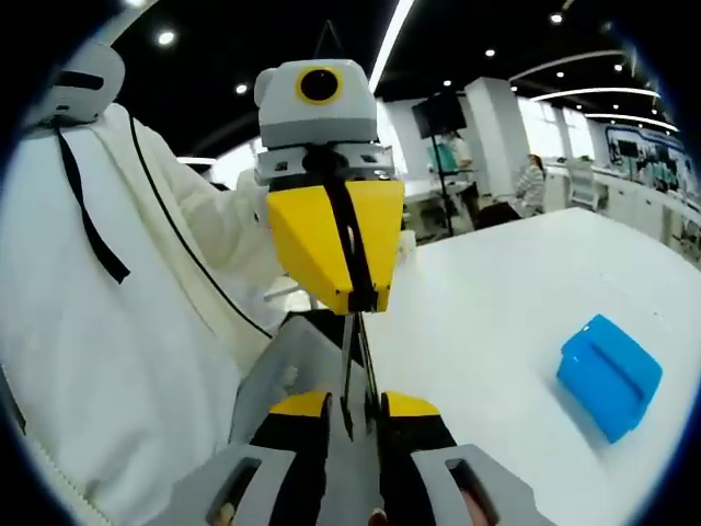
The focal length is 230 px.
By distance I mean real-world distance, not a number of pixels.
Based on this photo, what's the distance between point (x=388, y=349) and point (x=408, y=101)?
approximately 4922 mm
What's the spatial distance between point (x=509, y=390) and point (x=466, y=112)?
approximately 5166 mm
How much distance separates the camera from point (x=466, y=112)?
approximately 3335 mm
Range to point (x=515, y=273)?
approximately 452 mm
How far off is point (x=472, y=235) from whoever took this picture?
approximately 720 mm
